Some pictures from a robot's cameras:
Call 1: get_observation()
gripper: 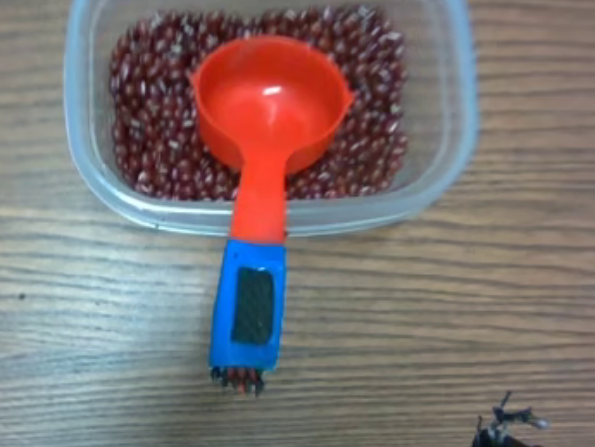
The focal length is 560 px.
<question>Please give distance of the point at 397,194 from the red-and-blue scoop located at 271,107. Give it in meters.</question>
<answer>0.077</answer>
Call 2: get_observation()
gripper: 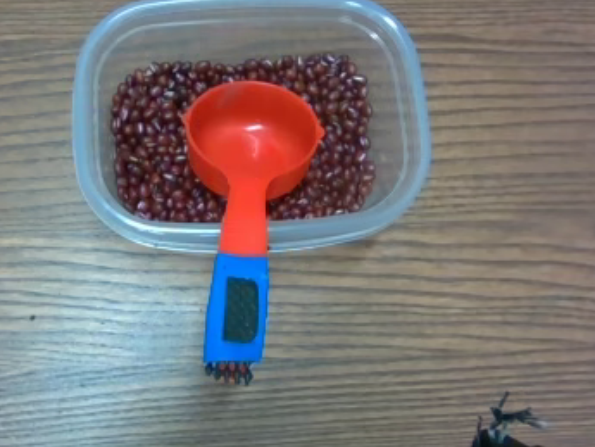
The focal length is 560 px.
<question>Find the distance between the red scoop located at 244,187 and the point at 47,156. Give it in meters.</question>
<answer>0.132</answer>
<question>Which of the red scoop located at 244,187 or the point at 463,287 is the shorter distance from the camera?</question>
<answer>red scoop located at 244,187</answer>
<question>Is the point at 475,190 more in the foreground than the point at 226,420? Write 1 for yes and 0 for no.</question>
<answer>0</answer>
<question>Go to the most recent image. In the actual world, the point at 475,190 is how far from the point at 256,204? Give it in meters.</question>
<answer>0.160</answer>
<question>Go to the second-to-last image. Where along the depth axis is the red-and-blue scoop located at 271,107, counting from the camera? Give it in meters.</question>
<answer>0.265</answer>
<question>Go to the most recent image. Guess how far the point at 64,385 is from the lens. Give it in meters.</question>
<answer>0.277</answer>
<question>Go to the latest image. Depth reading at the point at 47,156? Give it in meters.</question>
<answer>0.301</answer>
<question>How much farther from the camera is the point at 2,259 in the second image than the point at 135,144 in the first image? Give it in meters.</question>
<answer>0.039</answer>
